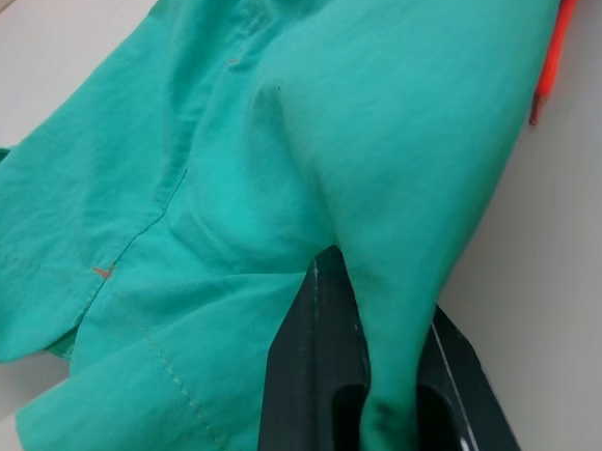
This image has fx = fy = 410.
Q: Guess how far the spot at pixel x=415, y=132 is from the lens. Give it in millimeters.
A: Approximately 64mm.
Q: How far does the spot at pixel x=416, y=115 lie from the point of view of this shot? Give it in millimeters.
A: Roughly 65mm.
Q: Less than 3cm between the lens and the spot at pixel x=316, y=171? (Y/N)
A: N.
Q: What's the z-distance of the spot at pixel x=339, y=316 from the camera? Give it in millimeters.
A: Roughly 63mm.
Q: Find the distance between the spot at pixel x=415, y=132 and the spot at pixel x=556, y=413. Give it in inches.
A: About 3.2in, straight-line.
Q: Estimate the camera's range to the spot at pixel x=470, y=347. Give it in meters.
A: 0.061m, roughly.
